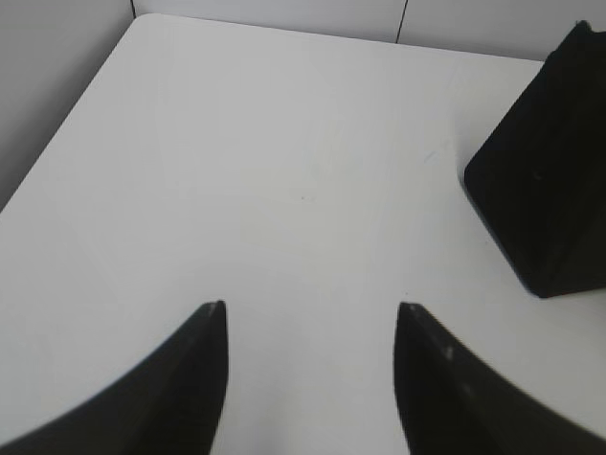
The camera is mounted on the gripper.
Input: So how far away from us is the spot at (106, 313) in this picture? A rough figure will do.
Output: Approximately 37 cm.
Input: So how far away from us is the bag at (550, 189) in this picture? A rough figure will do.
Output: Approximately 40 cm.
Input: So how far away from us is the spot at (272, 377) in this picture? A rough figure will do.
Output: Approximately 35 cm.
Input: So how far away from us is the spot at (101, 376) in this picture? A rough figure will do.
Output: Approximately 34 cm.
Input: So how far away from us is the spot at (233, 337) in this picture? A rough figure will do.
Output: Approximately 37 cm.
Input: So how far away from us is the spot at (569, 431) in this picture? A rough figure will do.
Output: Approximately 7 cm.
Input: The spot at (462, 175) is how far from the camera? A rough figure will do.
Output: About 50 cm.
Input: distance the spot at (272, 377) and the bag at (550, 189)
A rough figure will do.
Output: ~27 cm
